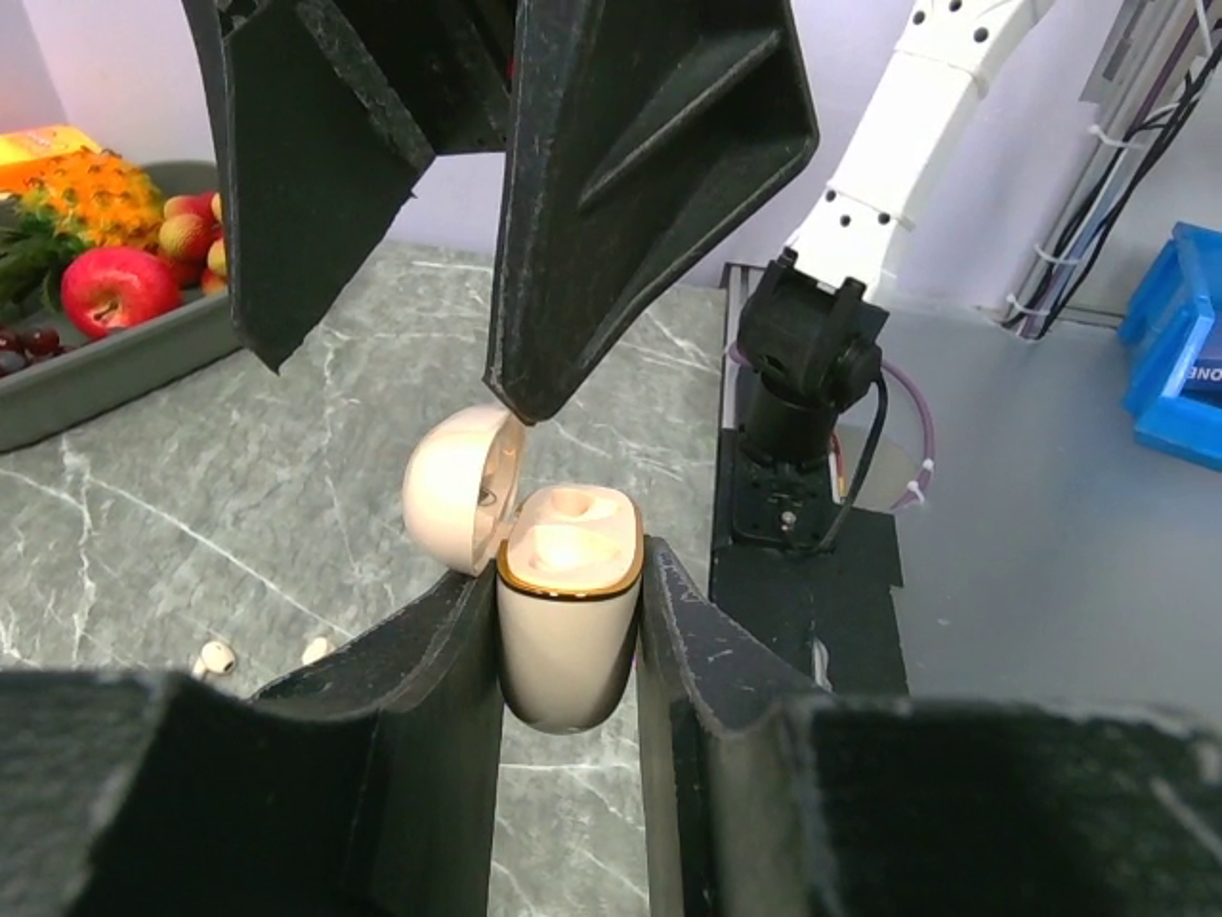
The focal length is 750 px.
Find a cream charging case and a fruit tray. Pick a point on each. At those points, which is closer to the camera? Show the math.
Cream charging case: pixel (566, 549), depth ≈ 11.4 cm
Fruit tray: pixel (62, 392), depth ≈ 49.0 cm
Comparison: 11.4 < 49.0
Answer: cream charging case
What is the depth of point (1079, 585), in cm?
49.2
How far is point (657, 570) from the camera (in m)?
0.120
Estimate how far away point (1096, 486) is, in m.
0.569
